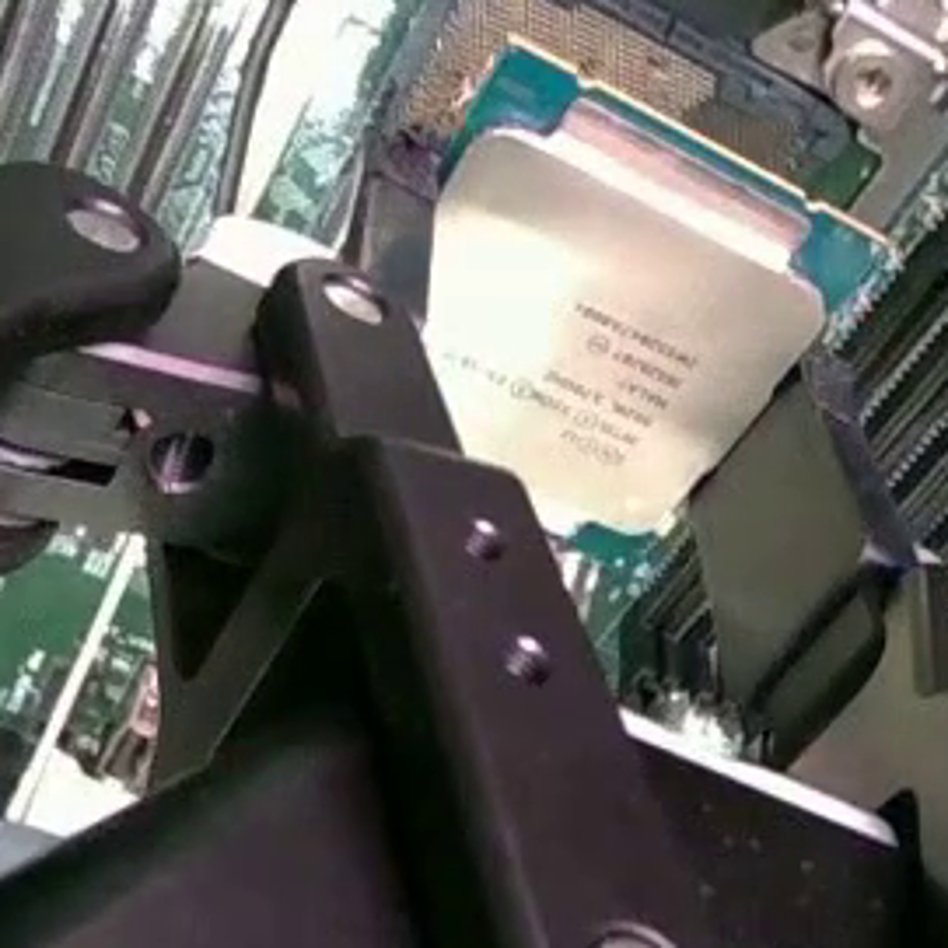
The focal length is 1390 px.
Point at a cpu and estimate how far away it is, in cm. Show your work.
Position in the image: (631, 323)
Edge pixels: (434, 212), (761, 408)
Size in the image = sqrt((761 - 434)^2 + (408 - 212)^2) = 381 px
Physical size ≈ 4.2 cm
Distance from the camera = focal length * physical size / size in the image = 1390 * 4.2 / 381 = 15.3 cm
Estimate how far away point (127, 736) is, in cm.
22.2
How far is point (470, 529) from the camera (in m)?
0.09
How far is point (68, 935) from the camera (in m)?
0.06
